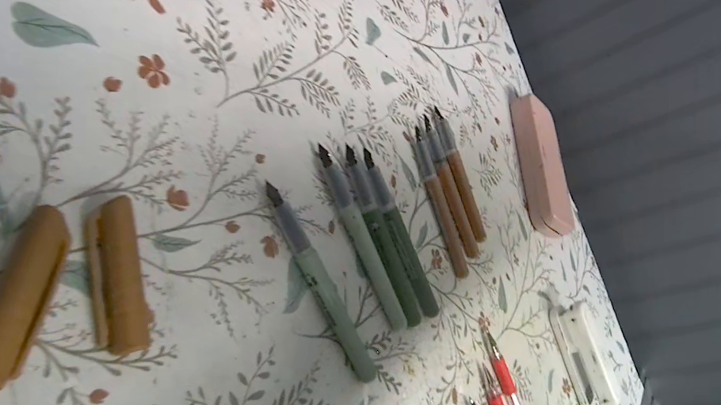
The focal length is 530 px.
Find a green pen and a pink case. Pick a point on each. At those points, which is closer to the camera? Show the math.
Green pen: at (301, 250), depth ~ 29.1 cm
Pink case: at (550, 208), depth ~ 59.6 cm
Compare the depths: 29.1 < 59.6
Closer: green pen
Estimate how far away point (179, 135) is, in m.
0.26
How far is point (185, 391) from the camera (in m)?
0.22
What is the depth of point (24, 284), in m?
0.18
